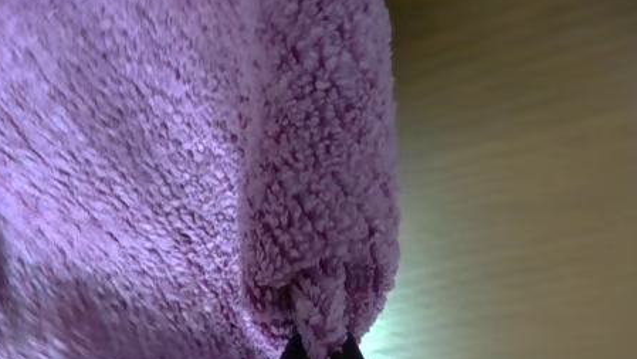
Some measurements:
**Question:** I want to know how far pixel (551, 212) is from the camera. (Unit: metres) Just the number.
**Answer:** 0.138

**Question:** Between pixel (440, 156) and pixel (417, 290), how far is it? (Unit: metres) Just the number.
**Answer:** 0.046

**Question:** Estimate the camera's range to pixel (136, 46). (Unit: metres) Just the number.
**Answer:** 0.124

